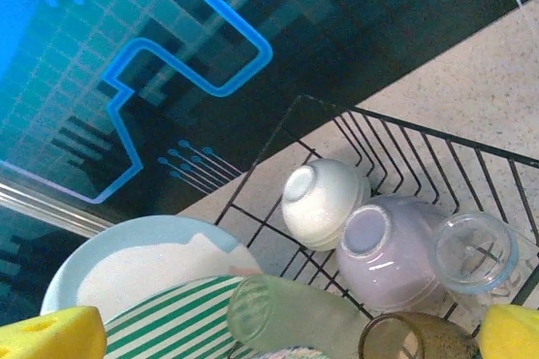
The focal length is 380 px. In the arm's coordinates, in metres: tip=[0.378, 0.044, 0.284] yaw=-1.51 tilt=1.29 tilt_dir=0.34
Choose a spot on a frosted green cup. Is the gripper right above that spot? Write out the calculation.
Frosted green cup: pixel (299, 316)
Going straight down, the gripper lands: below the image
Offset right in the image ≈ -0.139 m
Offset up in the image ≈ 0.088 m
Image right, in the arm's axes = (cos(yaw), sin(yaw)) = (cos(-1.51), sin(-1.51)) = (0.061, -0.998)
Image up, in the arm's axes = (-sin(yaw), cos(yaw)) = (0.998, 0.061)
Move = offset right * image right + offset up * image up = -0.139 * (0.061, -0.998) + 0.088 * (0.998, 0.061) = (0.079, 0.144) m
New position = tip + move = (0.378, 0.044) + (0.079, 0.144) = (0.457, 0.188) m
Distance to move = sqrt(0.079^2 + 0.144^2) = 0.164 m
Lined up (within 0.02 m)? 0.164 >= 0.02, so no
